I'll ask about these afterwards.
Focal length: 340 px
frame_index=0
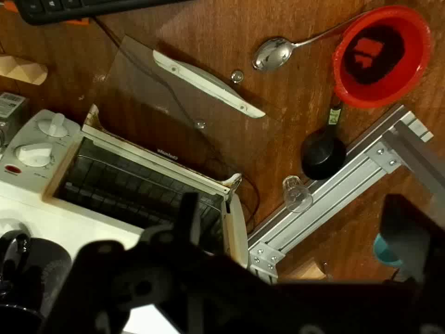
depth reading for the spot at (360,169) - 64.3 cm.
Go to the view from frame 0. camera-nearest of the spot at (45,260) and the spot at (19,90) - The spot at (45,260).
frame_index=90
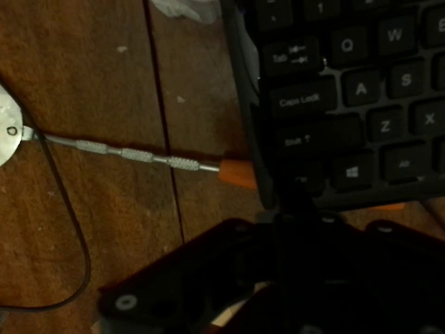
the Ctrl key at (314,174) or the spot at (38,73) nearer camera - The Ctrl key at (314,174).
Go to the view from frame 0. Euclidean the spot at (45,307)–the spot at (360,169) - 55.1 cm.
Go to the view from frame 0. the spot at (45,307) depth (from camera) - 39.2 cm.
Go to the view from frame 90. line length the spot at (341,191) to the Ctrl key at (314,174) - 1.7 cm.
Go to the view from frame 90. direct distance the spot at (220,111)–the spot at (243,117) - 2.9 cm.
